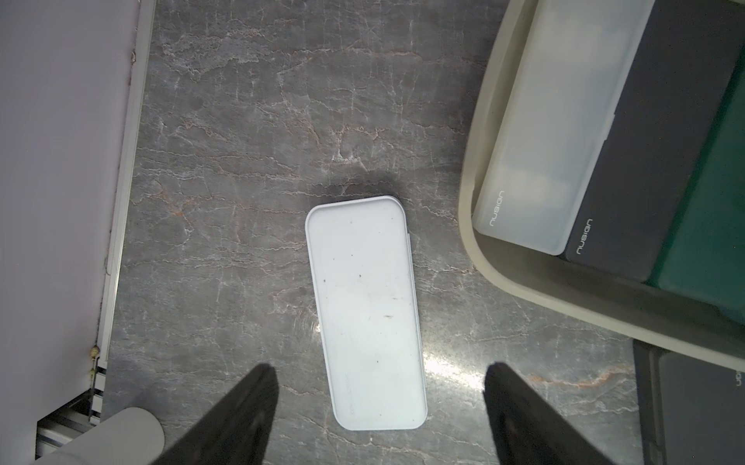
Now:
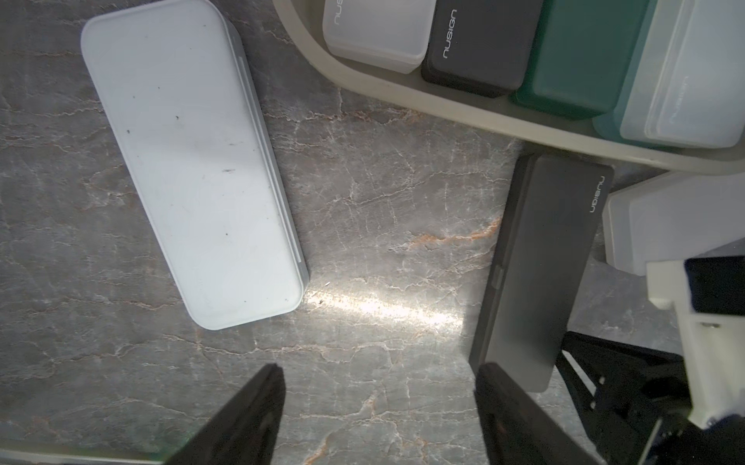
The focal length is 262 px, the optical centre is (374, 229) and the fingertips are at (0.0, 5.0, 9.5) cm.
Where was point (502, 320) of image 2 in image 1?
out of view
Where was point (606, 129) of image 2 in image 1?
[734, 318]
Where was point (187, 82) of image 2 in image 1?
[371, 253]
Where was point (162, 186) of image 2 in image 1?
[338, 319]
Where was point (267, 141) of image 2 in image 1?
[415, 290]
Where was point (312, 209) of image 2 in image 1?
[436, 338]
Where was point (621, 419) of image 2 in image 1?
out of view
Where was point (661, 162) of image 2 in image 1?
out of view
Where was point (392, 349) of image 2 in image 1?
out of view
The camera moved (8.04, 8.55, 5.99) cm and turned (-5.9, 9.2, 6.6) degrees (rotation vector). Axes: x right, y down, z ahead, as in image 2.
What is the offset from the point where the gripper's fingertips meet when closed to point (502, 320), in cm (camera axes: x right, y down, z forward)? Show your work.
In image 1: out of view, so can't triangulate
Depth by eye ≈ 22.5 cm
Right of the camera ≈ 11.0 cm
Down from the camera ≈ 7.3 cm
From the fingertips = (right, down, depth) - fingertips = (11.0, 7.3, 22.5) - (0.0, 5.0, 9.5) = (11.0, 2.3, 13.0) cm
If I closed now, would that point be between the fingertips? no
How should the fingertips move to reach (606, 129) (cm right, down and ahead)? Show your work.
In image 1: (734, 318)
Lens distortion: small, but non-square pixels can throw off triangulation
Depth by eye ≈ 20.9 cm
Right of the camera ≈ 18.5 cm
Down from the camera ≈ -7.5 cm
From the fingertips = (right, down, depth) - fingertips = (18.5, -7.5, 20.9) - (0.0, 5.0, 9.5) = (18.5, -12.5, 11.4) cm
If I closed now, would that point be between the fingertips? no
